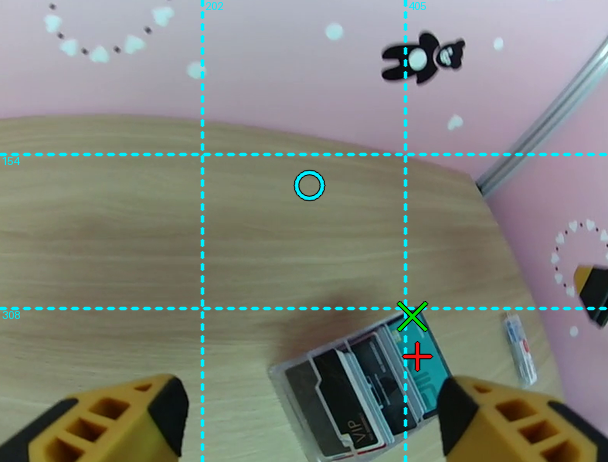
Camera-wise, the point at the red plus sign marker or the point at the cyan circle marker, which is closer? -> The point at the red plus sign marker
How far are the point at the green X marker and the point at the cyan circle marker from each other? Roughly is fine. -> Approximately 22 centimeters
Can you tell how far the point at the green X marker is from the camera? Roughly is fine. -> Approximately 26 centimeters
